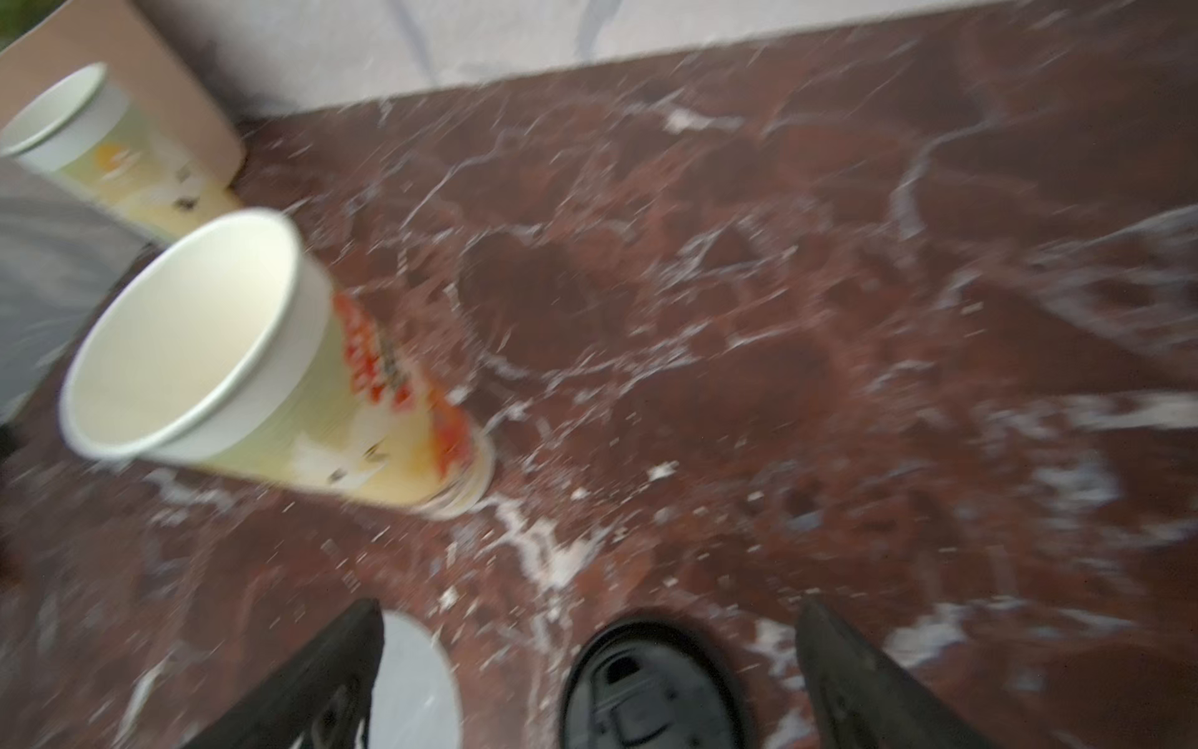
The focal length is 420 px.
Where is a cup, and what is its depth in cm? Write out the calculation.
Position in the image: (185, 341)
Endpoints: (268, 481), (306, 257)
Apparent span = √((306 − 268)² + (481 − 257)²) = 227 px
True span ≈ 7.8 cm
Distance from the camera = focal length × true span ÷ apparent span = 420 × 7.8 ÷ 227 = 14.4 cm
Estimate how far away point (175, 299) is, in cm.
15.8
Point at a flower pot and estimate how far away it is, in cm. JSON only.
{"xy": [89, 32], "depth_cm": 40.9}
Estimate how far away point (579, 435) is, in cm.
27.4
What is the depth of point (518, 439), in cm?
28.6
